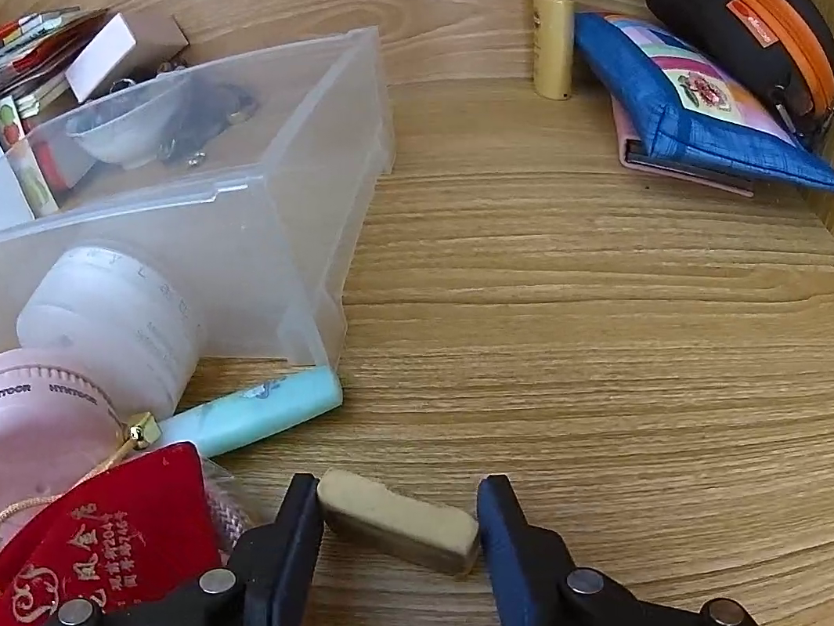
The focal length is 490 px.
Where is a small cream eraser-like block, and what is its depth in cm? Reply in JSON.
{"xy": [427, 534], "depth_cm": 10.3}
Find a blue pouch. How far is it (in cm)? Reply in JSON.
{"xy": [688, 110], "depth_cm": 16.3}
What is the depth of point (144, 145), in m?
0.278
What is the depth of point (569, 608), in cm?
7.0
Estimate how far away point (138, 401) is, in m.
0.135
